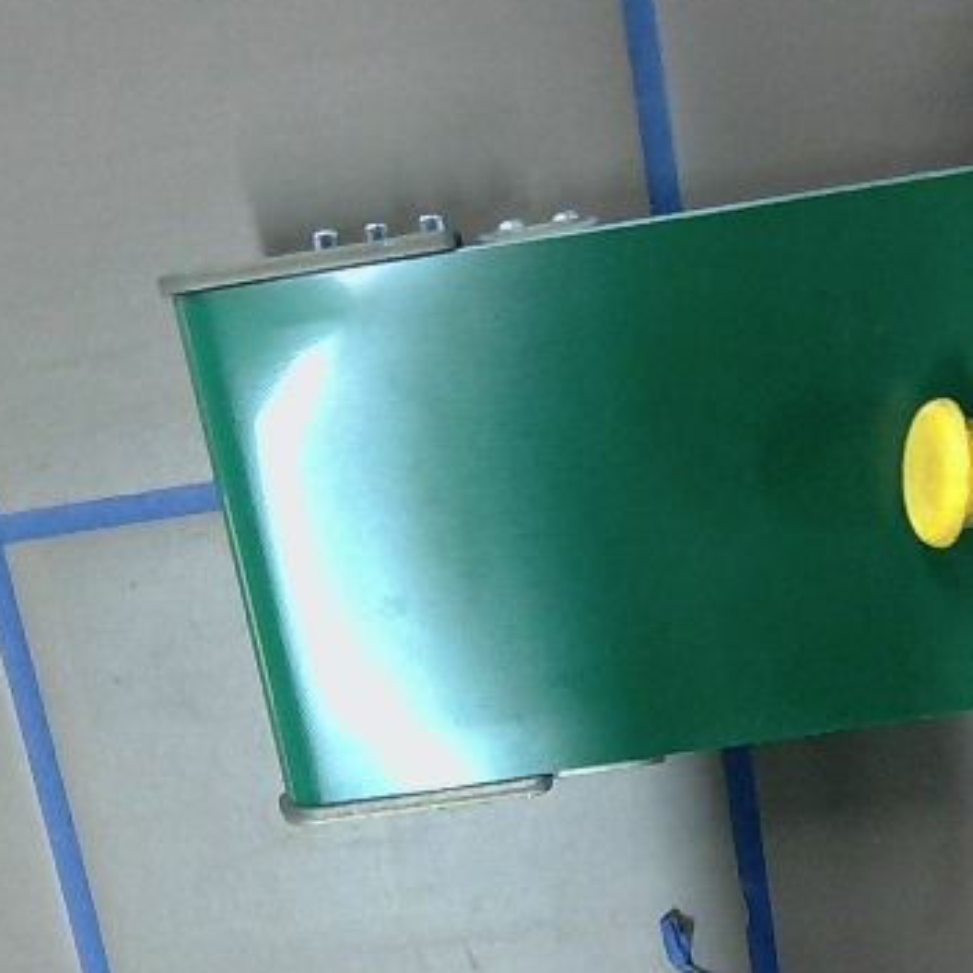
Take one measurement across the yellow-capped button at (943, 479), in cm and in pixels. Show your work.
Real span ≈ 3.8 cm
Endpoints: (943, 399), (943, 545)
Span in pixels = 545 - 399 = 146 px
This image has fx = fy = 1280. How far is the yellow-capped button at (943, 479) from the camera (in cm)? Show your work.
Depth = focal length · real span / span in pixels = 1280 · 3.8 / 146 = 33.3 cm
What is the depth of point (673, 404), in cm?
34.6
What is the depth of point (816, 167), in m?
0.403
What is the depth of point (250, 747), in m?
0.444
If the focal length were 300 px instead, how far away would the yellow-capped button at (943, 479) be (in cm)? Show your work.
Depth = focal length · real span / span in pixels = 300 · 3.8 / 146 = 7.8 cm
